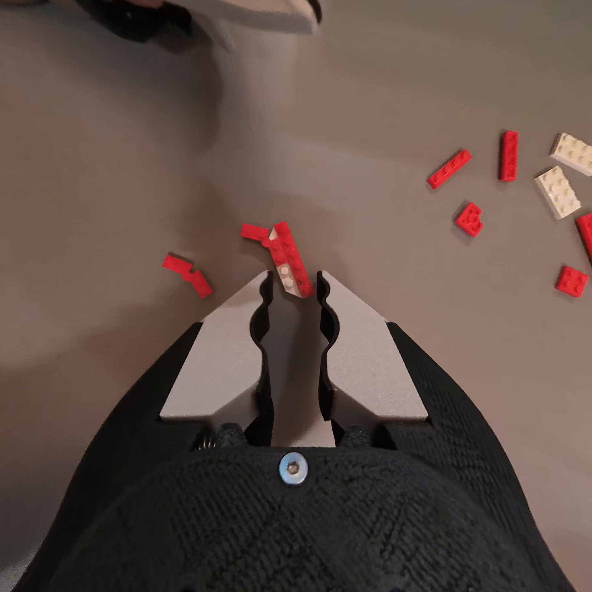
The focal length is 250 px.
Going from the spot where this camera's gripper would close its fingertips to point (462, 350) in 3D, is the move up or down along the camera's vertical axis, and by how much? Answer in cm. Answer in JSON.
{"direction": "down", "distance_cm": 4.9}

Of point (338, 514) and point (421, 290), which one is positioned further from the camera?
point (421, 290)

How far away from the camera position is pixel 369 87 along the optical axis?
16.3 centimetres

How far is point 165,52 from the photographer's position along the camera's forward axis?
155 mm

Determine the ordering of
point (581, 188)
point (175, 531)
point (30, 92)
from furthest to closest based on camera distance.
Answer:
1. point (581, 188)
2. point (30, 92)
3. point (175, 531)

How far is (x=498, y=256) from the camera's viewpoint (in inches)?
6.55

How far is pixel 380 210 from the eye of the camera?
0.532 ft

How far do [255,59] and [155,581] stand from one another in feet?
0.75

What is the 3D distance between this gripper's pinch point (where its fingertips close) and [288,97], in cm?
11.5

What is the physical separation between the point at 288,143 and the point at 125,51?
0.11m

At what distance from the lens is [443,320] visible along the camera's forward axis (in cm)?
16.3

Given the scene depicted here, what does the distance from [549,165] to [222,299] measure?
23.8 cm

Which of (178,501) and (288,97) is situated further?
(288,97)

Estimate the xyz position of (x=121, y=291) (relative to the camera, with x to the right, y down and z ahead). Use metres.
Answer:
(-0.106, -0.003, 0.151)

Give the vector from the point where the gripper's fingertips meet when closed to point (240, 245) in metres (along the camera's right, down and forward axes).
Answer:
(-0.035, -0.018, 0.003)

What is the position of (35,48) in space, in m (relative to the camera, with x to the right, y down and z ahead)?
(-0.157, -0.150, 0.150)

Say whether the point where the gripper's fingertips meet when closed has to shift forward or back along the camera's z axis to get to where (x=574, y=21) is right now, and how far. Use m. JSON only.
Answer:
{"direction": "forward", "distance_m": 0.020}

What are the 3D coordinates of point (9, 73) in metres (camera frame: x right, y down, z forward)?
(-0.171, -0.133, 0.149)

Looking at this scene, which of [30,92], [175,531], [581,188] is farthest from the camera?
[581,188]

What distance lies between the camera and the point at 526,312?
16.7 cm

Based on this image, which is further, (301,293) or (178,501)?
(301,293)

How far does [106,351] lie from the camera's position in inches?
5.87

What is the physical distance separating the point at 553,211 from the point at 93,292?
303 millimetres

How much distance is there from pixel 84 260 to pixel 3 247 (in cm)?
4.6

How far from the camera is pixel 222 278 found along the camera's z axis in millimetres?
155

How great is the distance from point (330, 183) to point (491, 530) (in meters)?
0.16

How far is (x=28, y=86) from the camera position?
0.15 metres
